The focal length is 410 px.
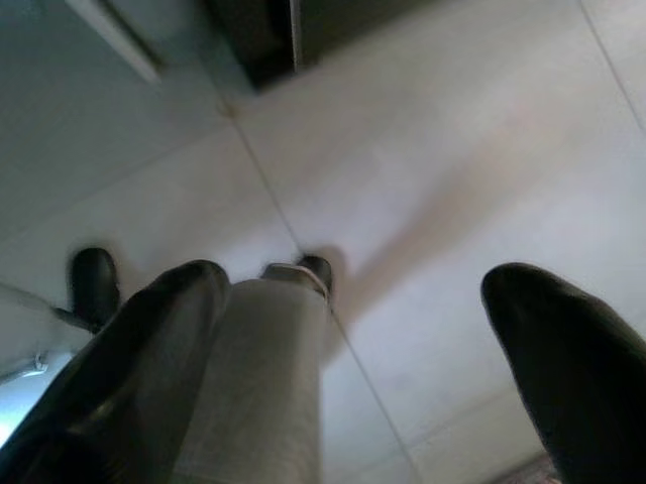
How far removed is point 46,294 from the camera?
0.61 meters

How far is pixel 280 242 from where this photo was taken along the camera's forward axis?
0.62 metres

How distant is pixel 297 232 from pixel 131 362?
0.56 meters

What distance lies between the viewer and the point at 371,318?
63.2cm

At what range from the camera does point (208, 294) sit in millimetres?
92

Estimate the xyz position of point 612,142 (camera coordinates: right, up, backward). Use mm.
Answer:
(460, 152, -642)

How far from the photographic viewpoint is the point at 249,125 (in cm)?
61.1

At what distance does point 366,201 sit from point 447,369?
0.968ft

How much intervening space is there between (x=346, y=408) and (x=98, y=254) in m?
0.44

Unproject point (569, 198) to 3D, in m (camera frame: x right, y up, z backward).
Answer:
(0.391, 0.063, -0.641)

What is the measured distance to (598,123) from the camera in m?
0.64

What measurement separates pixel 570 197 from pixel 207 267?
27.22 inches

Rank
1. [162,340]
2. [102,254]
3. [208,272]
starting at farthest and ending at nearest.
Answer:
[102,254] > [208,272] > [162,340]

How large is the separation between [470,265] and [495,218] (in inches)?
3.28

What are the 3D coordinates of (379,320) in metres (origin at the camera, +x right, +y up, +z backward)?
(0.087, -0.128, -0.632)

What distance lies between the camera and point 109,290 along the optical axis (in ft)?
1.97

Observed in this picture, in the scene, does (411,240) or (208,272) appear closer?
(208,272)

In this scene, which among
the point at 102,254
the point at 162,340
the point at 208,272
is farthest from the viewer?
the point at 102,254

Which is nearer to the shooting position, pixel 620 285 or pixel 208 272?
pixel 208 272

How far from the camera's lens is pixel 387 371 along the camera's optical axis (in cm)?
63.7

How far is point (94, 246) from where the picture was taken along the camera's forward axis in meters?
0.61

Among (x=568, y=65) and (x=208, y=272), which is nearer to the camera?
(x=208, y=272)

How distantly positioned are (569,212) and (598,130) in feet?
0.45
